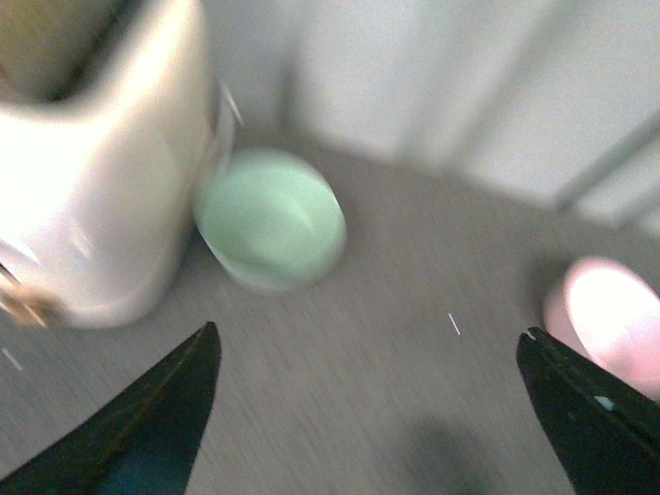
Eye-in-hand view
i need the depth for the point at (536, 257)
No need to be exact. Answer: 49 cm.
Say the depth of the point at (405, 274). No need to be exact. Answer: 43 cm.
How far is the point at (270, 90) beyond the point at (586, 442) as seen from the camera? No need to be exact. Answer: 34 cm.
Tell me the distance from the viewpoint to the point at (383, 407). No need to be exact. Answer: 35 cm.
